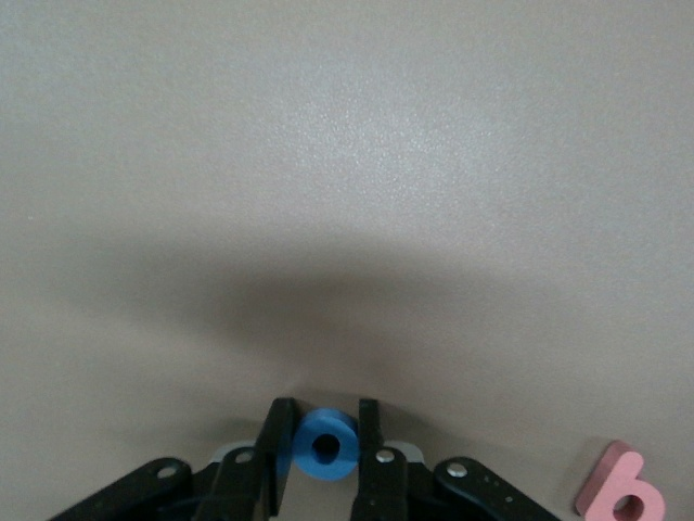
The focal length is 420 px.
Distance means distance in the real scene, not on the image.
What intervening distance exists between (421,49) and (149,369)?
5.86 inches

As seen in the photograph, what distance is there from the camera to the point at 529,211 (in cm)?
14.7

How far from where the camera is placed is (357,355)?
15.3 cm

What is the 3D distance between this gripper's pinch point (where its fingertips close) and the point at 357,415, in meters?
0.02

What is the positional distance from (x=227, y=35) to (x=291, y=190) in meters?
0.06

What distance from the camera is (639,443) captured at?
0.16 metres

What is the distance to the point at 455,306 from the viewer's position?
0.15m

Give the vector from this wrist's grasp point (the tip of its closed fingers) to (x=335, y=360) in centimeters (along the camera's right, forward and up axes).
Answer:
(0.5, -1.1, 2.8)

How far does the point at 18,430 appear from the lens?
156 mm

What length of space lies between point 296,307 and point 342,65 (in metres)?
0.09

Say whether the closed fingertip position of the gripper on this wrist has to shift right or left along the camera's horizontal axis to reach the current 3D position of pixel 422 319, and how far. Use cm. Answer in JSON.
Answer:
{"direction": "right", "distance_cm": 3.6}

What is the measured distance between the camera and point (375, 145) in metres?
0.14

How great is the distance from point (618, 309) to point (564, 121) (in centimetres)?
7.0

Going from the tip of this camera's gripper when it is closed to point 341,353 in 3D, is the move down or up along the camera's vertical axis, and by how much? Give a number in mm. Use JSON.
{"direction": "up", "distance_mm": 30}

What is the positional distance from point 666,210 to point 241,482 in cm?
16.2

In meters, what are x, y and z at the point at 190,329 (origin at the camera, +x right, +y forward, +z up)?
(-0.058, 0.152, -0.023)

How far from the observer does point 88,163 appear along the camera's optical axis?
0.478 feet

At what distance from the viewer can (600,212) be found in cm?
14.7

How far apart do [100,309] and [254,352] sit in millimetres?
58

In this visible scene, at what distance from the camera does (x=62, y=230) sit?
0.487ft

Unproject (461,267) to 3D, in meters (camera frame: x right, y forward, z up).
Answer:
(0.039, 0.149, -0.001)

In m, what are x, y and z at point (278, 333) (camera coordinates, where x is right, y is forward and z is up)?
(-0.026, 0.152, -0.025)
